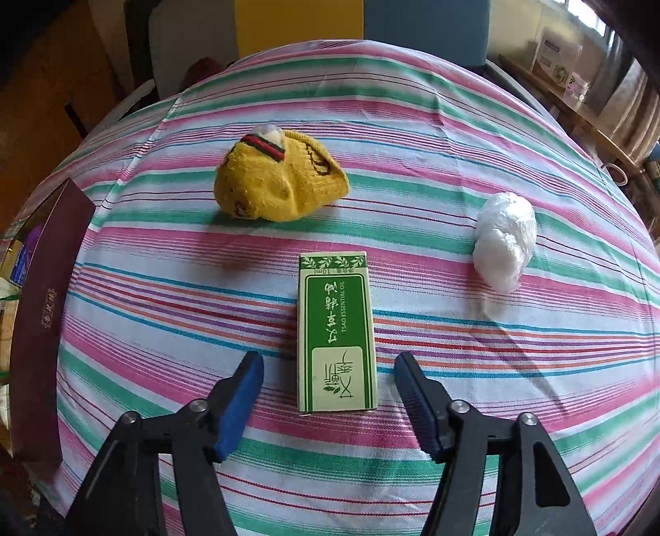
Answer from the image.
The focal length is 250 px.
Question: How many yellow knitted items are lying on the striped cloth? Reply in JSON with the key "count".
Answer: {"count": 1}

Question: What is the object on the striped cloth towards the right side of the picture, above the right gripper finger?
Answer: It is a crumpled ball of white, slightly shiny plastic-like material.

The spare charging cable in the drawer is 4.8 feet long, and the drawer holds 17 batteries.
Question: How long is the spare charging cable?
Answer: 4.8 feet

Question: Now determine: the spot at pixel (405,261) or the green carton at (335,330), which is farther from the camera?
Answer: The spot at pixel (405,261).

Question: Say which is more distant from the camera: the spot at pixel (513,357) or the spot at pixel (459,417).
Answer: The spot at pixel (513,357).

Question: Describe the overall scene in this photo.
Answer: A black two-fingered gripper with blue pads reaches over a surface covered in a colourful striped cloth. Several small items rest on the cloth, and a dark open box sits at the left edge. Chairs and other household things are visible in the background.

